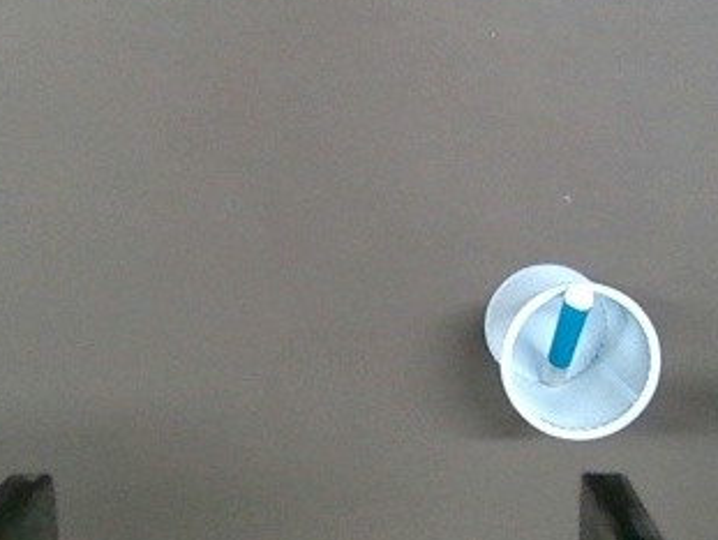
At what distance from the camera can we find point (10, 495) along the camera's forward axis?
0.478 feet

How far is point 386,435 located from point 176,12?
0.311 meters

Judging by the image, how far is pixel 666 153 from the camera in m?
0.579

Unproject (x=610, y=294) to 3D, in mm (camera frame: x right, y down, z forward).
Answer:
(139, 13, 498)

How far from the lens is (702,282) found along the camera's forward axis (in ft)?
1.953

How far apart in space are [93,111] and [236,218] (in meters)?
0.115

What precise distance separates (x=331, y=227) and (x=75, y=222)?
0.552 ft

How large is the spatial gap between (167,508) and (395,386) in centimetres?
17.7

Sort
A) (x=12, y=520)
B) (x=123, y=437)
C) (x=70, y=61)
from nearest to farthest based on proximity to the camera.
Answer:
1. (x=12, y=520)
2. (x=70, y=61)
3. (x=123, y=437)

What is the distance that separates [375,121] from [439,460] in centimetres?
23.3

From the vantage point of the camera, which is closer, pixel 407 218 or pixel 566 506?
pixel 407 218

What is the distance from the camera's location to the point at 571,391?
0.585m

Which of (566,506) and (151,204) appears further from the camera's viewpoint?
(566,506)

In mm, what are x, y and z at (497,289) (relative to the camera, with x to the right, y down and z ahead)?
(92, 12, 595)

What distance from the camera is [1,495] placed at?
0.147 m

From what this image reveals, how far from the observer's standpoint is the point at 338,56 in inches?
22.28

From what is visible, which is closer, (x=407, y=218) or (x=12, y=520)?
(x=12, y=520)

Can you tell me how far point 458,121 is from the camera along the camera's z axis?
1.884ft

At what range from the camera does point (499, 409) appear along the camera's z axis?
61.0cm

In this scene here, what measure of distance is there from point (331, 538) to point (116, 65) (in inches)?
13.71

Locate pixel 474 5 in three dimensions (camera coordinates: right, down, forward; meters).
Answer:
(0.074, -0.170, 0.560)

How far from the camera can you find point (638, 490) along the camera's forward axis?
0.621 meters

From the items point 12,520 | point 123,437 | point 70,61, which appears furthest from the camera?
point 123,437
